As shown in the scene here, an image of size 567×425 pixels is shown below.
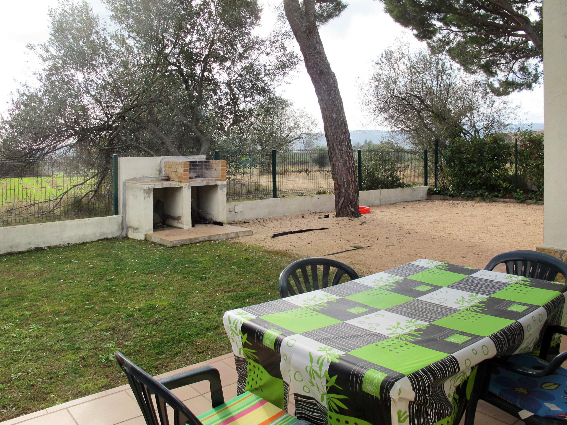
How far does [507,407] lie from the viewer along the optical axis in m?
2.11

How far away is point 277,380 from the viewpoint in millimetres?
1925

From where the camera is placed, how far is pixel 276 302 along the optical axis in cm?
233

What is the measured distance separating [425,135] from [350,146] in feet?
29.4

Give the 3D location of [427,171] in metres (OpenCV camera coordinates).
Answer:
(5.27, -1.51, 16.39)

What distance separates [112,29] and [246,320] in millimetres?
13093

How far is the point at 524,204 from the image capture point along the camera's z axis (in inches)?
543

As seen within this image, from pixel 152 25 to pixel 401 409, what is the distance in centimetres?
1389

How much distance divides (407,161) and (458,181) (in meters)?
1.92

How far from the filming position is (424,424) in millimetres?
1540

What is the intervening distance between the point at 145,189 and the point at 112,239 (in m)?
1.28

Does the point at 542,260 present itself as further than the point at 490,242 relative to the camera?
No

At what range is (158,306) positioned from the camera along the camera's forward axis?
4.80 meters

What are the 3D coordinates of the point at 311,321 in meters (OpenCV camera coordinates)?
(0.13, 0.49, 2.03)

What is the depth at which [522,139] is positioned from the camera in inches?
559

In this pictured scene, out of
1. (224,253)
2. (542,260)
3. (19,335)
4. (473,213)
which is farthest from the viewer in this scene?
(473,213)

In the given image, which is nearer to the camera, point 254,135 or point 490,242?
point 490,242

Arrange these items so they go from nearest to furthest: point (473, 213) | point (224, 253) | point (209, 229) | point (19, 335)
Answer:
point (19, 335)
point (224, 253)
point (209, 229)
point (473, 213)

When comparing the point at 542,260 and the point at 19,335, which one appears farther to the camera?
the point at 19,335

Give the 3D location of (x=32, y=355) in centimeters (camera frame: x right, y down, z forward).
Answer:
(-203, 116, 363)

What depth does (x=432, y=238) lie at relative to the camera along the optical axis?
8797 millimetres

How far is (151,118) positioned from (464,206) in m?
10.00

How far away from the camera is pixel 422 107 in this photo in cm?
1930
